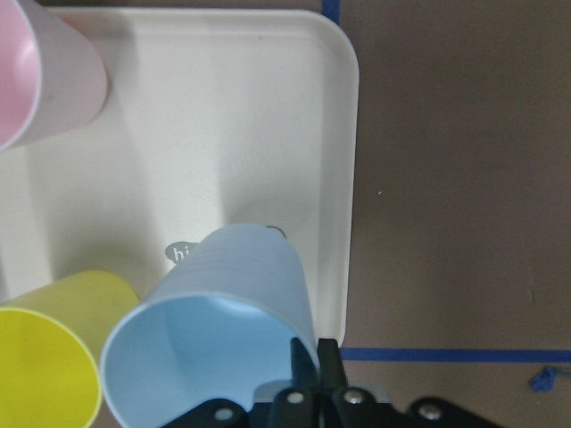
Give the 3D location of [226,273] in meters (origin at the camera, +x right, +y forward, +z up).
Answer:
(-0.024, 0.160, -0.022)

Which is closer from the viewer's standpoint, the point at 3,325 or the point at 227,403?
the point at 227,403

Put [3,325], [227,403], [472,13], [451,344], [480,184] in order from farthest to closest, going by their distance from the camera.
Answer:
[451,344], [480,184], [472,13], [3,325], [227,403]

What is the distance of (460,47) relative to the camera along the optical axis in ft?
0.893

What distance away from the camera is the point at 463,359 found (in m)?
0.317

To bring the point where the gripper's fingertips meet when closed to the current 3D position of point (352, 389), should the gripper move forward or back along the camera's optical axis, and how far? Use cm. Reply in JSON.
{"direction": "back", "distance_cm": 4.3}

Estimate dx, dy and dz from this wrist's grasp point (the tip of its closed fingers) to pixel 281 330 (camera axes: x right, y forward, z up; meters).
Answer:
(-0.016, 0.045, 0.001)

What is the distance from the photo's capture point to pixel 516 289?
30.6 centimetres

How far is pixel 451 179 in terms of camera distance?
0.290m

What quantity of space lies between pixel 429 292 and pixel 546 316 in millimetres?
91

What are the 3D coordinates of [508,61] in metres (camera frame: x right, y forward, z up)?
(0.147, 0.274, 0.102)

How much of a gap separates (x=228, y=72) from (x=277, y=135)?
51 mm

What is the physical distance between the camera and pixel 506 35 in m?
0.270

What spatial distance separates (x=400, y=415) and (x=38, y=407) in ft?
0.771

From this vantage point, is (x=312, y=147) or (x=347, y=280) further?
(x=347, y=280)

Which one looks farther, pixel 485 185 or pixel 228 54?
pixel 485 185

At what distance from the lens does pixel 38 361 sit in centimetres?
25.7

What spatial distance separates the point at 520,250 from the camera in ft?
0.985

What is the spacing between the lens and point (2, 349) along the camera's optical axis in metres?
0.244

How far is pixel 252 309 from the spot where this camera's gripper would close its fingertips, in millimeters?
68

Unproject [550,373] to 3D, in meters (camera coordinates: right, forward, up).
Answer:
(0.202, 0.316, -0.121)

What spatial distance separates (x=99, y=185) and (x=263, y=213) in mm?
114

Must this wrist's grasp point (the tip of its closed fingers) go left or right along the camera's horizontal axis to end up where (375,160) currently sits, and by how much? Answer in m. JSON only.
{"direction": "right", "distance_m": 0.048}

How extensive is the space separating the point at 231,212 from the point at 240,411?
19.3 centimetres

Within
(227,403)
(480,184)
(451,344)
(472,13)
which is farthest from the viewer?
(451,344)

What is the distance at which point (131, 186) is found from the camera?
0.285 m

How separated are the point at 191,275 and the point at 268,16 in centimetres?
18.6
